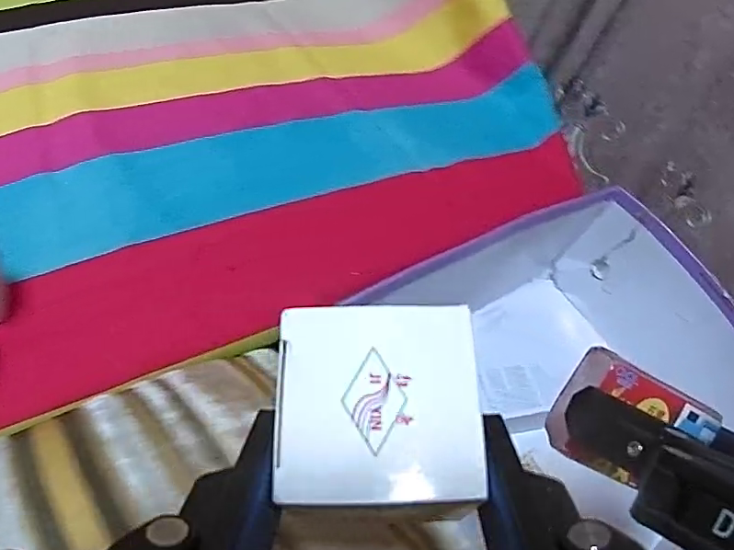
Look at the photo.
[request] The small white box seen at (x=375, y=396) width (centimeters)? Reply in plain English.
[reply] To fit around the small white box seen at (x=375, y=396), the fingers should spread 3.8 cm.
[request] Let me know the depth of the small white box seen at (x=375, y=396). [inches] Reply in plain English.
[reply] The range from the camera to the small white box seen at (x=375, y=396) is 4.1 in.
